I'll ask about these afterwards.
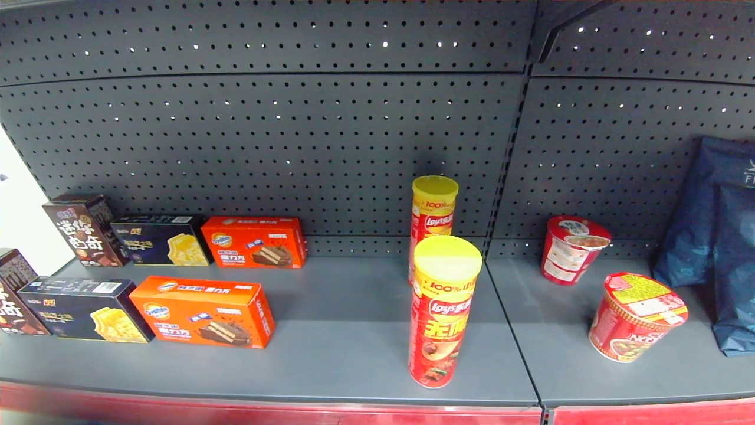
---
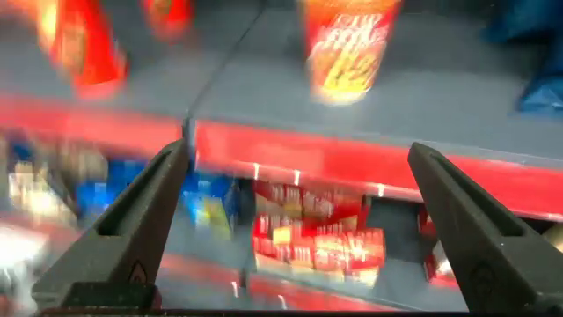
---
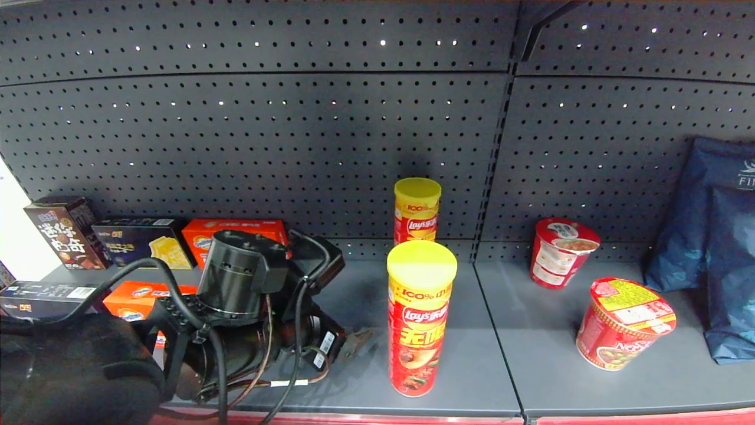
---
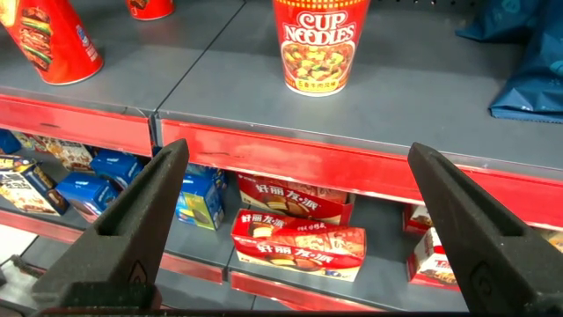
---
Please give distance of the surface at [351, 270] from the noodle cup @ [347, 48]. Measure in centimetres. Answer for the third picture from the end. 43
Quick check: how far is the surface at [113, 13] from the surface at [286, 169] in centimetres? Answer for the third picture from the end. 42
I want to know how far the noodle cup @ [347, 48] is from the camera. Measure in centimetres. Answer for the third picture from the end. 27
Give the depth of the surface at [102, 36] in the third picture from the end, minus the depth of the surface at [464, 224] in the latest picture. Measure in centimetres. 21
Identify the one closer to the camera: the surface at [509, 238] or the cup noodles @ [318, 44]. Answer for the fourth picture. surface at [509, 238]
